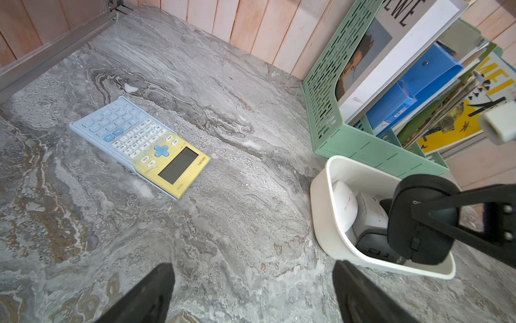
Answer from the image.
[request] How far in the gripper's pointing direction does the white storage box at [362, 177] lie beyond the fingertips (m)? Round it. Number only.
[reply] 0.24
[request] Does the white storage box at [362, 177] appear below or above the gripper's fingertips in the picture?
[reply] above
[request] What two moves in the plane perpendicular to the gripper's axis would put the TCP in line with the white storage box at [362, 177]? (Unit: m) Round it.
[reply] 0.21 right, then 0.09 down
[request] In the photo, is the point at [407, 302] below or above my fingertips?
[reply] below
